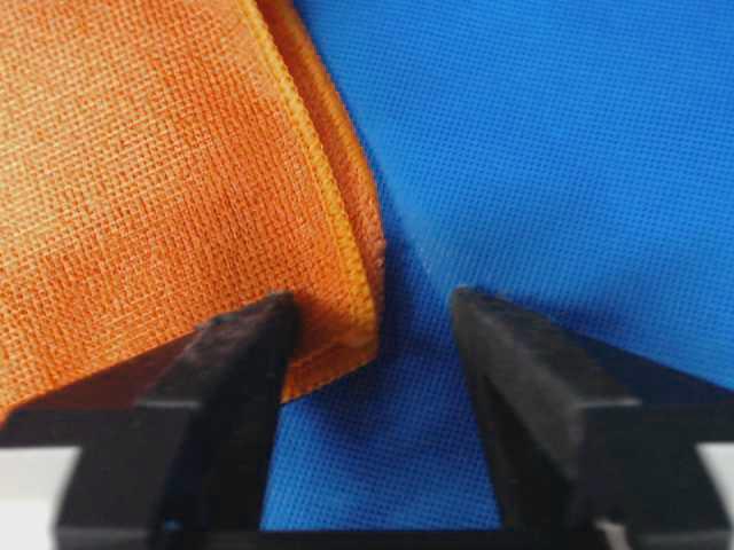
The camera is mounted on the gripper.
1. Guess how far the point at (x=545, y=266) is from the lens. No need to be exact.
162mm
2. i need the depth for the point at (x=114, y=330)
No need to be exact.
169mm
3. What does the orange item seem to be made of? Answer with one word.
Fabric
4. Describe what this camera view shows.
An orange piece of woven cloth with a stitched edge lies at the left, over a blue textured surface that fills much of the rest of the view. Two dark, blurry gripper fingers reach in from the bottom, with one of them close to the corner of the orange piece.
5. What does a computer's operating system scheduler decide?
Which process runs next
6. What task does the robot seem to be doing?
Handling or folding a cloth
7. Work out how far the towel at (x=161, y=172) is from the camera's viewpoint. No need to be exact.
171mm
